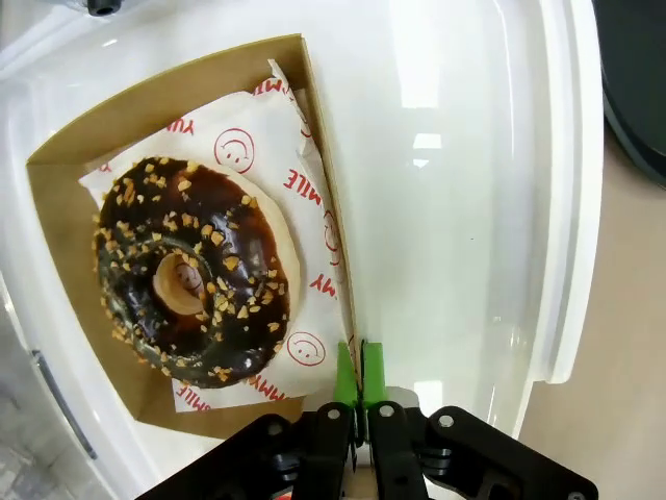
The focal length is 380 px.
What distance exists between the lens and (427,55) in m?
0.114

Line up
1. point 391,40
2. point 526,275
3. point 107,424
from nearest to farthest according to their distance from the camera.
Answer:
point 391,40 < point 526,275 < point 107,424

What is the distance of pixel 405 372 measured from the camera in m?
0.160

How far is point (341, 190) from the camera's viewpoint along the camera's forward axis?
13.5 cm

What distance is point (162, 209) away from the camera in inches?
4.65

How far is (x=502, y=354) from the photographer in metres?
0.149

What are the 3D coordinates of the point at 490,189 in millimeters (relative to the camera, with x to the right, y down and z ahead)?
(57, -24, 127)

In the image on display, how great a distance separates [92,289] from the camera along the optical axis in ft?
0.502

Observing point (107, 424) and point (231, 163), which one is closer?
point (231, 163)

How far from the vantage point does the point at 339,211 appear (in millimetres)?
132

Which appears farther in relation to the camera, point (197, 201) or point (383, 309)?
point (383, 309)

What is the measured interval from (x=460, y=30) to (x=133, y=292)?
15.3 centimetres

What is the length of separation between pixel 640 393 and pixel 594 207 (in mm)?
135

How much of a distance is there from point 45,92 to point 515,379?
0.271m

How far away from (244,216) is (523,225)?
100mm

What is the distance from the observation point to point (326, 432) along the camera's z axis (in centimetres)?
9.4

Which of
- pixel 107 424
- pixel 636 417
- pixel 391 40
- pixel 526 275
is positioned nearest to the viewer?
pixel 391 40

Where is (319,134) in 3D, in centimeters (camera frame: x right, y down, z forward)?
(-0.4, -4.2, 12.6)

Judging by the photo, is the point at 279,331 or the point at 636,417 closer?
the point at 279,331

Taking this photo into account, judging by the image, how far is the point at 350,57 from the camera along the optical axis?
118mm

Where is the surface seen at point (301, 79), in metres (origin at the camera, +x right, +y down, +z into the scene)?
(-0.011, -0.062, 0.124)

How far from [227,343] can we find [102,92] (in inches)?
5.01

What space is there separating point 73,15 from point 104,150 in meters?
0.067
